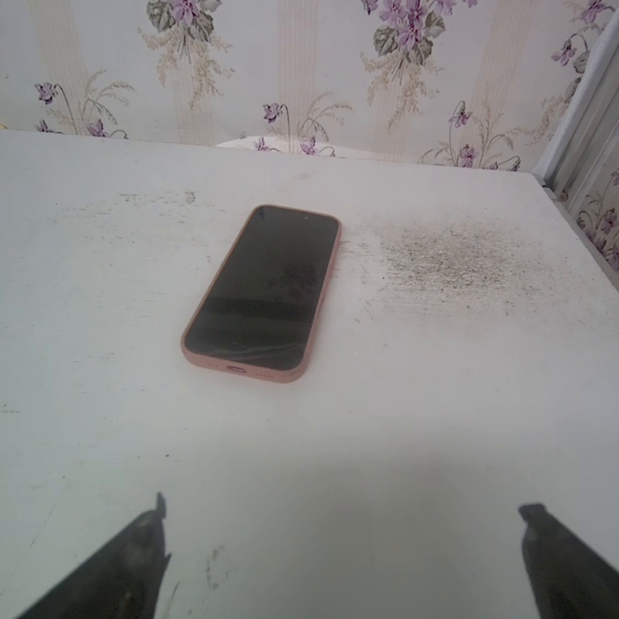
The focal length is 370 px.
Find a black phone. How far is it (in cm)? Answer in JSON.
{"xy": [251, 327], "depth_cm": 22.8}
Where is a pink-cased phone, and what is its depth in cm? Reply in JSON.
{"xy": [218, 364], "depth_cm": 21.4}
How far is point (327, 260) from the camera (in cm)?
27.5
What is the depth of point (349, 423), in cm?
20.1
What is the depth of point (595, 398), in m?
0.227
